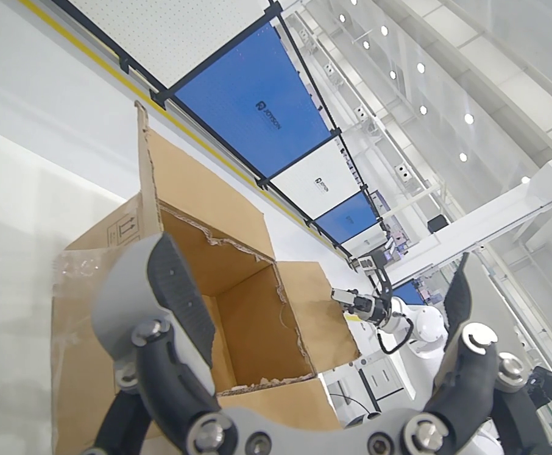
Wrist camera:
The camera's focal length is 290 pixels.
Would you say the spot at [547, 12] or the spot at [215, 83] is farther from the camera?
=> The spot at [547, 12] is further away.
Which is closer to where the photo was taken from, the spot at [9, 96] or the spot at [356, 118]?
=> The spot at [9, 96] is the nearer one.
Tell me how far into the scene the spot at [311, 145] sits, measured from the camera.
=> Looks like 11.0 feet.
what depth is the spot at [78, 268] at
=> Around 1.2 feet.
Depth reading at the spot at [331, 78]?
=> The camera is 23.9 feet from the spot at [331, 78].
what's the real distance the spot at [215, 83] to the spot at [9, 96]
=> That's roughly 4.9 feet.
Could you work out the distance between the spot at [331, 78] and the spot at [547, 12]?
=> Roughly 14.7 feet.
